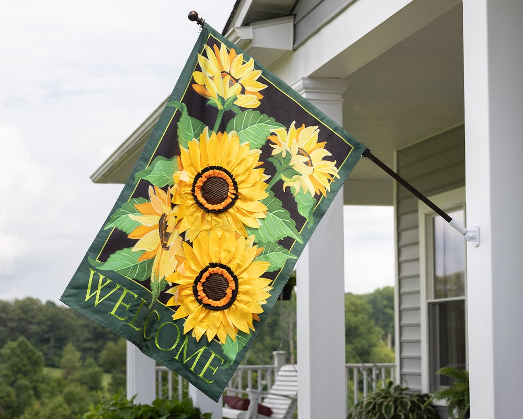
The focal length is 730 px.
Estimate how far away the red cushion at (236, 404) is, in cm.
858.6
